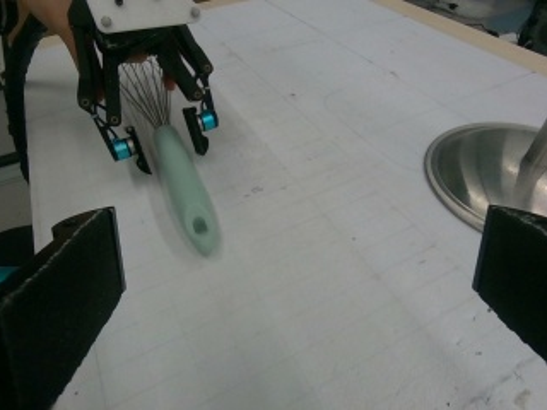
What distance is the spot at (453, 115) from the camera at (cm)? 35.4 cm.
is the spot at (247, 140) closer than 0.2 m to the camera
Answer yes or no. No.
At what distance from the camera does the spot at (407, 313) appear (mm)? 215 mm.
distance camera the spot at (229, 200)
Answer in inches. 11.1 in.
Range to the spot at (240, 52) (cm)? 46.9 cm.
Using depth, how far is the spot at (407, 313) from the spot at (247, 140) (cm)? 19.7 cm.
